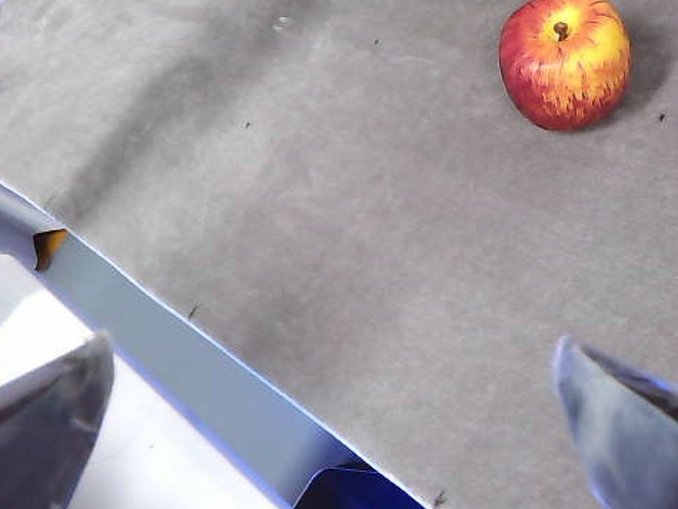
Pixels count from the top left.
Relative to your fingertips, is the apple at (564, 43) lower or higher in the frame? higher
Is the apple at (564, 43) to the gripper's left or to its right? right
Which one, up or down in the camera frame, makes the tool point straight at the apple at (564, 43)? up
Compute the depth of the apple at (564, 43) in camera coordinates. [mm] 350
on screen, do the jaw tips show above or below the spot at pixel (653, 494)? above
